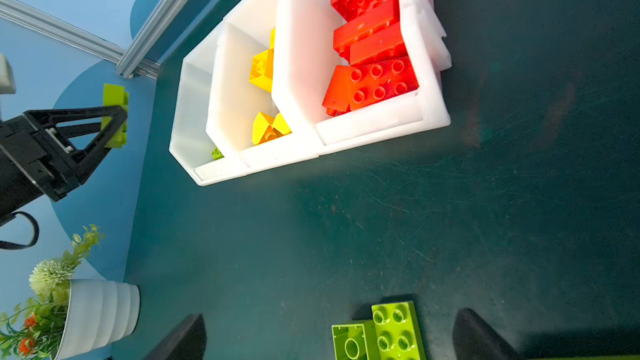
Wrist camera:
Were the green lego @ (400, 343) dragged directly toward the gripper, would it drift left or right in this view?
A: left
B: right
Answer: A
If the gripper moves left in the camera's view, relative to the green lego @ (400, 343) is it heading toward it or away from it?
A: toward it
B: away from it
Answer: B
